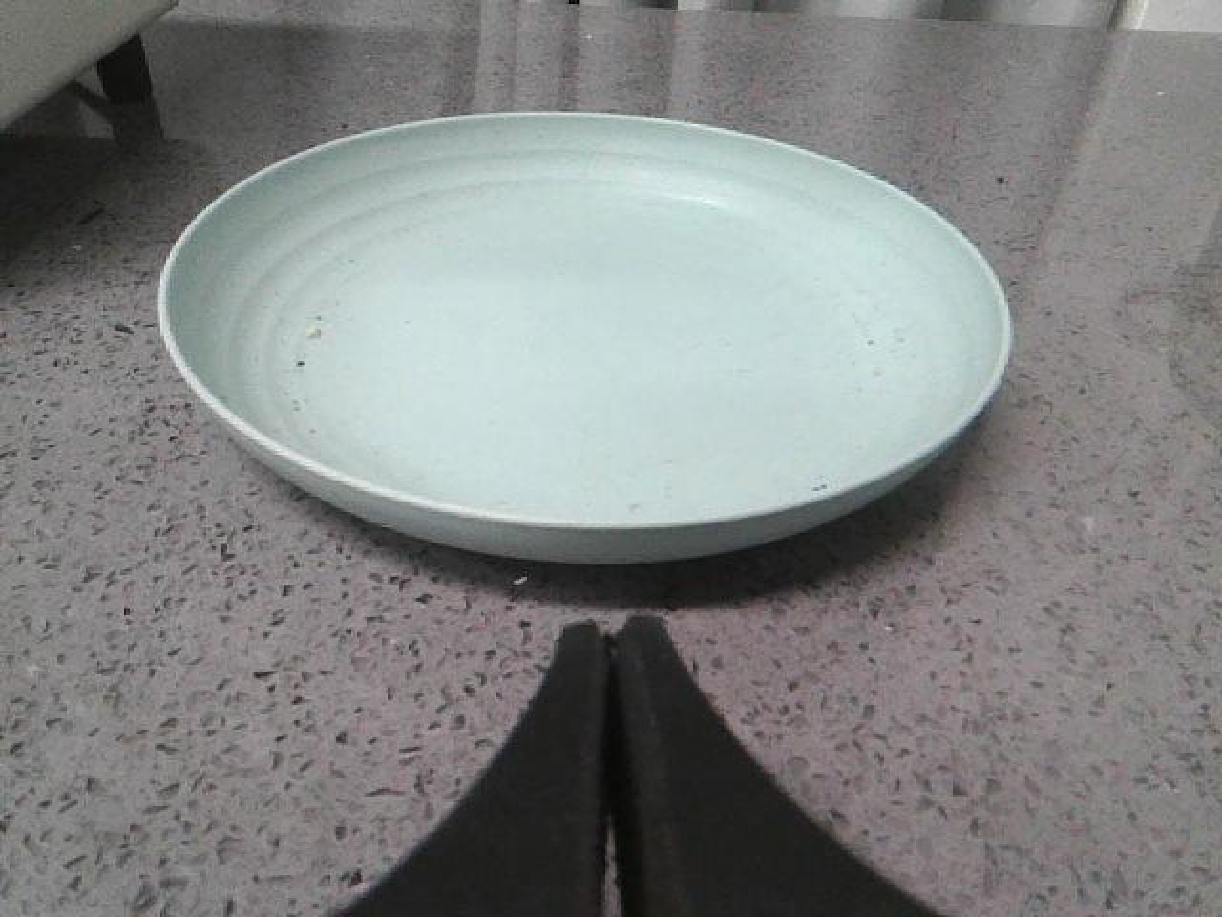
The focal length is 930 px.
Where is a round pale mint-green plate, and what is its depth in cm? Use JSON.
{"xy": [604, 339], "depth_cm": 25.0}
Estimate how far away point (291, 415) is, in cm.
21.6
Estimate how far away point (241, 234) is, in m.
0.250
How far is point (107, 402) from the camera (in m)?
0.222
